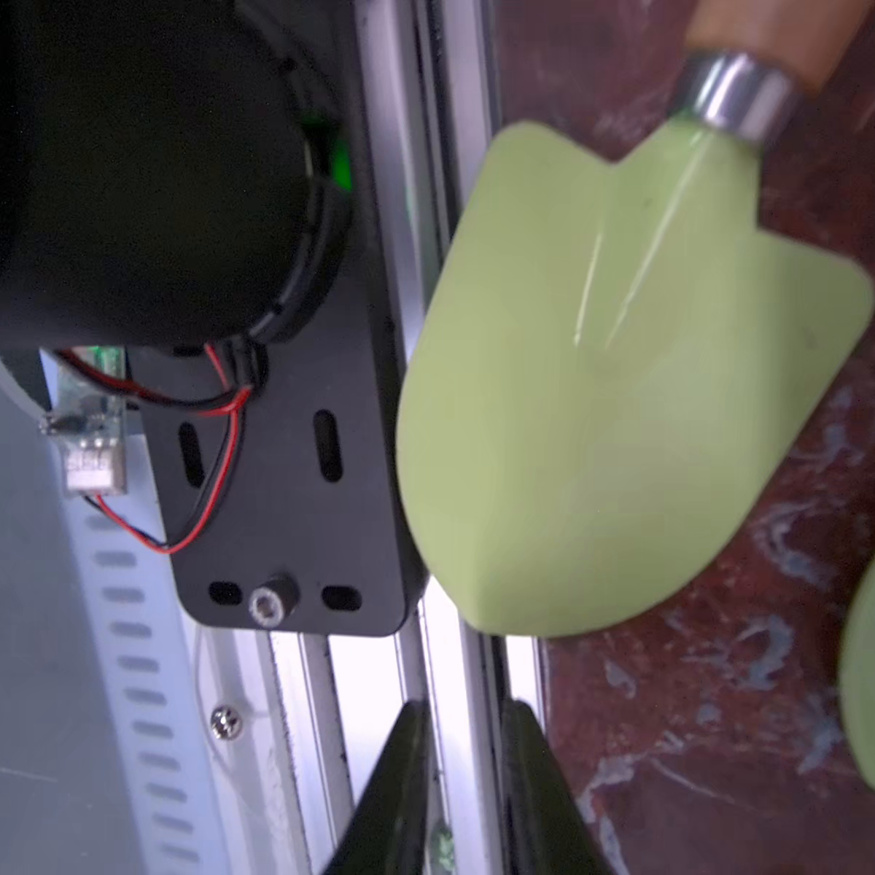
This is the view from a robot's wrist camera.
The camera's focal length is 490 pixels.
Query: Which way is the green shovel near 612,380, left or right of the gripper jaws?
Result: right
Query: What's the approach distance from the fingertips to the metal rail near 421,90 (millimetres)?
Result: 61 millimetres
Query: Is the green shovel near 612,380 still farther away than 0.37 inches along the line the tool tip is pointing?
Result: yes
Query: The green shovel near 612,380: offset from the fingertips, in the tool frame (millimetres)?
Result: right by 26 millimetres, up by 58 millimetres and forward by 20 millimetres
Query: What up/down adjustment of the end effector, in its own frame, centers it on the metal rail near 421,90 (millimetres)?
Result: up by 103 millimetres
